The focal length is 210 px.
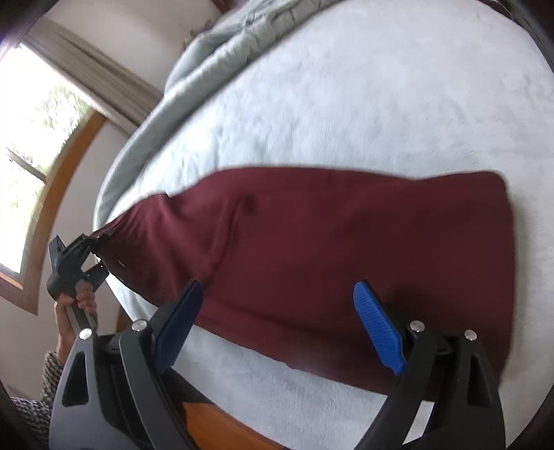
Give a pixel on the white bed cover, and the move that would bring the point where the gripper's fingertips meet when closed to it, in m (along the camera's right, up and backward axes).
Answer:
(381,104), offset (0.134, 0.199, -0.091)

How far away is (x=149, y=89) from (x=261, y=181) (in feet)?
4.663

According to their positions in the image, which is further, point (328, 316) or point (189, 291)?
point (328, 316)

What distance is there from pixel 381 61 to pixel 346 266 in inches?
14.59

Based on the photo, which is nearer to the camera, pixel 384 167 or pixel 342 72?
pixel 384 167

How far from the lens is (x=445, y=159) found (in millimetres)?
149

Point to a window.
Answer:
(31, 138)

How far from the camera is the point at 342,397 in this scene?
127 millimetres

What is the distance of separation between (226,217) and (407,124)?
0.236m

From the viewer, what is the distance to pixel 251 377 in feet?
0.569

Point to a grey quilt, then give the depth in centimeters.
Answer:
(215, 52), 63.5 centimeters

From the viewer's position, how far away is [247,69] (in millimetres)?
579

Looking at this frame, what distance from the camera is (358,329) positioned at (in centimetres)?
13.2

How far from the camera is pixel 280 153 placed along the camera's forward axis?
28.9 cm

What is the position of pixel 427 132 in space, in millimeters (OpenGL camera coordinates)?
(160, 103, -168)

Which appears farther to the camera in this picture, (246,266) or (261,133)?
(261,133)

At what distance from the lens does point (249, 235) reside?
21.4 cm

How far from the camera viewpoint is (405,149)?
0.179 meters

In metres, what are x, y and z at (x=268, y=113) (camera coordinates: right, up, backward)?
(-0.018, 0.220, -0.365)

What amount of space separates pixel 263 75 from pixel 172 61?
1.403 meters
